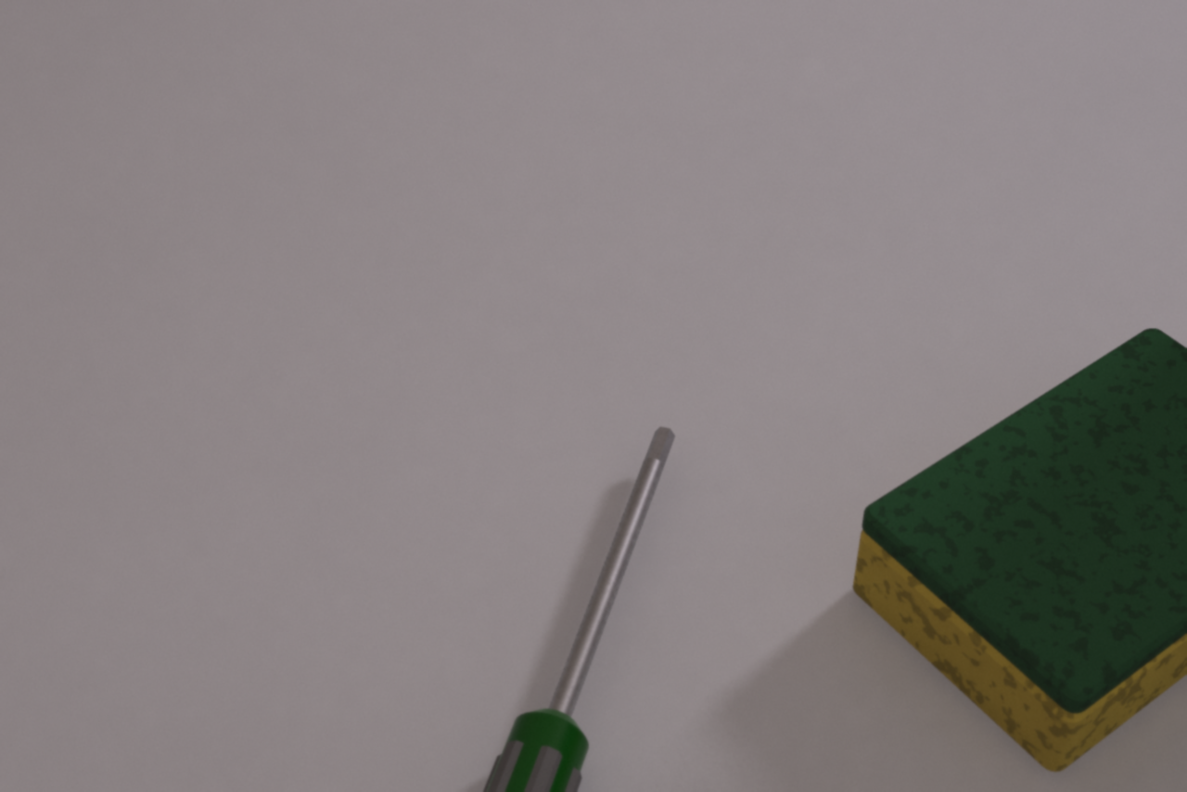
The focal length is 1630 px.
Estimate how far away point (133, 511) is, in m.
0.36
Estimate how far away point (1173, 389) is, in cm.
34.3
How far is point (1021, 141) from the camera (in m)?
0.45
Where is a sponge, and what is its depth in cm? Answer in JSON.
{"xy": [1050, 555], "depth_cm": 31.3}
